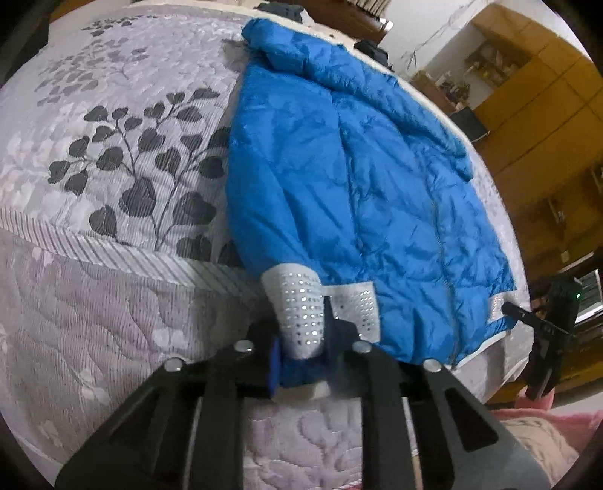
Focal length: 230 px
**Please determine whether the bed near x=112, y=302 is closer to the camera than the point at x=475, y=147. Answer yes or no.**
Yes

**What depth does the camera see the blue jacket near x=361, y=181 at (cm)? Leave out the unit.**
17.9

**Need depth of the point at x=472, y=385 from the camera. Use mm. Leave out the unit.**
187

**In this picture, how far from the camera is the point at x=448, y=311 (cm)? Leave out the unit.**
18.2

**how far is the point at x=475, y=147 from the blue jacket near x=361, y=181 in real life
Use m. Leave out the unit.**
2.086

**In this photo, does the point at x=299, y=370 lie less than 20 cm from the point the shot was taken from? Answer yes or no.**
Yes

